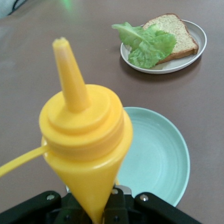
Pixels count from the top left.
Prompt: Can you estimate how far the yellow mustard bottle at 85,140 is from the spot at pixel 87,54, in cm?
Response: 47.8 centimetres

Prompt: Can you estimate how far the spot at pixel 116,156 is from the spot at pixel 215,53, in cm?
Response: 41.6 centimetres

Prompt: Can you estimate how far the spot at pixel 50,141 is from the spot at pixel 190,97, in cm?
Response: 32.6 centimetres

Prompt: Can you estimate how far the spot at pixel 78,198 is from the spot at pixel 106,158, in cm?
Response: 3.3 centimetres

